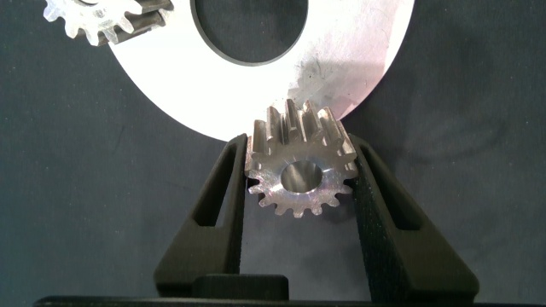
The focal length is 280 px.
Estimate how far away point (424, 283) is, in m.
0.063
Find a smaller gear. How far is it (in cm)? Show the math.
Location: (300, 170)
Edges: (296, 217), (308, 102)
Size in pixels = √((308 − 296)² + (217 − 102)²) = 116 px
Real size ≈ 4.8 cm
Depth = focal length × real size ÷ size in pixels = 280 × 4.8 ÷ 116 = 11.6 cm
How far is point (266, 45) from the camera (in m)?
0.131
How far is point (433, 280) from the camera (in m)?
0.063
